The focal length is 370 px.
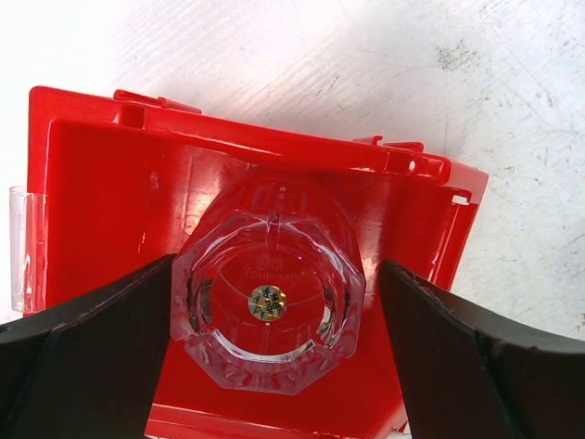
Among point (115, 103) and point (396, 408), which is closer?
point (115, 103)

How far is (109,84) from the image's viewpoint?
0.191 meters

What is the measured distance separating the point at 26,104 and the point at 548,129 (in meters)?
0.279

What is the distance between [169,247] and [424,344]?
0.506ft

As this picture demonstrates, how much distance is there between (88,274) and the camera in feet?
0.500

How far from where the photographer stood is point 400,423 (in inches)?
6.55

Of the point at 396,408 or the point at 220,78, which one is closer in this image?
the point at 396,408

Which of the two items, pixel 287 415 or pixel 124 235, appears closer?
pixel 287 415

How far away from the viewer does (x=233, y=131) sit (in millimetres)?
119

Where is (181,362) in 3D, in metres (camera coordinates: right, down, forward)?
(-0.050, 0.064, 0.161)

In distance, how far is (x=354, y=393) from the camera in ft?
0.545

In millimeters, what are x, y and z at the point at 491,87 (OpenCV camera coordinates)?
(103, -68, 188)

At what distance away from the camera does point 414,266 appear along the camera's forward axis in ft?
0.565

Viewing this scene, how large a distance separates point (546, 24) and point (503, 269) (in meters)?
0.129

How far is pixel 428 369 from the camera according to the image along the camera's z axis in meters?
0.093

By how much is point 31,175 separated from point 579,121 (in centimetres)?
25.2

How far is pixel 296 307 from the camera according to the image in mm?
119

